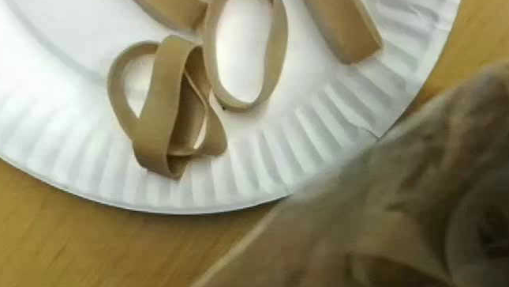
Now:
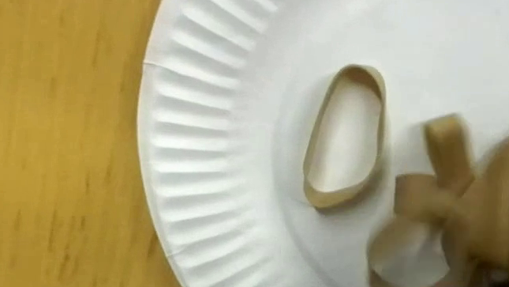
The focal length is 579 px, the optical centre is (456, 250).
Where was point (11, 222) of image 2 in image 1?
out of view
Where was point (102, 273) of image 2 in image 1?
out of view
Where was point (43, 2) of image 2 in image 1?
out of view
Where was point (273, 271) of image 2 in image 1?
out of view
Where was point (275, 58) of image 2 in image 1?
out of view
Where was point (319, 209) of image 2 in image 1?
out of view
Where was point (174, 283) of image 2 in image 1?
out of view
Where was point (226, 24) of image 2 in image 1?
out of view
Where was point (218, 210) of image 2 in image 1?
out of view
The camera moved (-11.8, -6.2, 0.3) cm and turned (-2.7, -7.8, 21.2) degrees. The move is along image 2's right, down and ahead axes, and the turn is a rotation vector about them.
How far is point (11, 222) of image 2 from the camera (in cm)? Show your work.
Match in image 1: out of view, so can't triangulate
Depth by eye ≈ 22.3 cm
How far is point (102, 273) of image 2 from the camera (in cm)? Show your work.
Match in image 1: out of view, so can't triangulate
Depth by eye ≈ 23.1 cm
